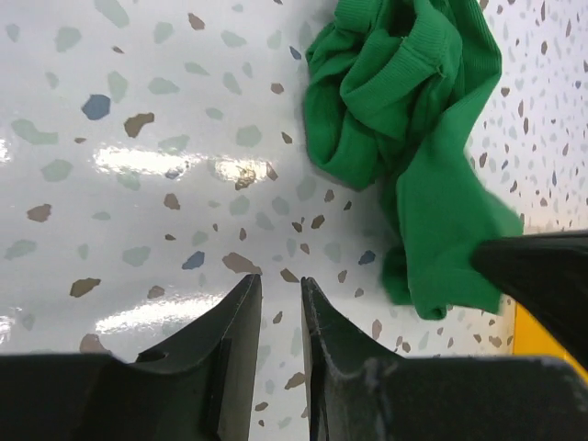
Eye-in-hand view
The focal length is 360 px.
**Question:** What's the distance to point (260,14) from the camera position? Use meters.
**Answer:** 0.246 meters

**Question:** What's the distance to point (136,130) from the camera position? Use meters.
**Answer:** 0.206 meters

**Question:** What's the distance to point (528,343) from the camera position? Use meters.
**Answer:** 0.429 meters

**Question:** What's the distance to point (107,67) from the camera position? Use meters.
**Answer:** 0.197 meters

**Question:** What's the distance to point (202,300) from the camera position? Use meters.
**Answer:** 0.231 meters

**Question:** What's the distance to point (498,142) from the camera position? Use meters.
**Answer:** 0.412 meters

